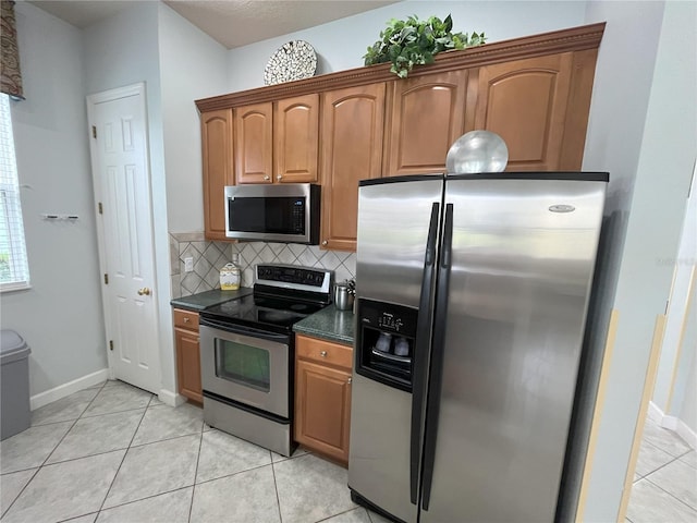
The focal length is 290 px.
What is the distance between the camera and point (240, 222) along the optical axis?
7.22 feet

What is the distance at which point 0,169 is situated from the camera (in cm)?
204

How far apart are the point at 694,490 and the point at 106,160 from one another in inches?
176

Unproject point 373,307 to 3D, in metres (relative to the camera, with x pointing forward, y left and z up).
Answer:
(1.38, -0.12, -0.22)

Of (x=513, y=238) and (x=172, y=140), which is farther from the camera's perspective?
(x=172, y=140)

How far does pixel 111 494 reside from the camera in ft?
5.27

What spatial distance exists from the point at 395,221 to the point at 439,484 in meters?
1.16

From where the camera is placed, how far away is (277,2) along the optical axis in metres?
1.95

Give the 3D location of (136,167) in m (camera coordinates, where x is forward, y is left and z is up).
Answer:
(2.25, 1.65, 0.73)

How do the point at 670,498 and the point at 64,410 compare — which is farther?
the point at 64,410

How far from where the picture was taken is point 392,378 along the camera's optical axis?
134 centimetres

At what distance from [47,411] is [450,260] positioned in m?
3.20

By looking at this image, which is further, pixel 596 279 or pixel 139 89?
pixel 139 89

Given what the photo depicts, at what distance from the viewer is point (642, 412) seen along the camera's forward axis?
97 centimetres

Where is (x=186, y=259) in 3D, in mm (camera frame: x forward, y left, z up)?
(2352, 1316, 13)

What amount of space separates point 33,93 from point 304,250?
2.28 meters

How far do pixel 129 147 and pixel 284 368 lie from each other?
6.90 ft

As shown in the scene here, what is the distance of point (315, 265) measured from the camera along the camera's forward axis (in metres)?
2.37

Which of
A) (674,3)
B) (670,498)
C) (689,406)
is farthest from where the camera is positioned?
(689,406)

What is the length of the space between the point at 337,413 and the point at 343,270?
1.00m

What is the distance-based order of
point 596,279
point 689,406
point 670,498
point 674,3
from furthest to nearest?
point 689,406, point 670,498, point 596,279, point 674,3

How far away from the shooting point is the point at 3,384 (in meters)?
1.93

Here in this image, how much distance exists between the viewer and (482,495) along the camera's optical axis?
1174mm
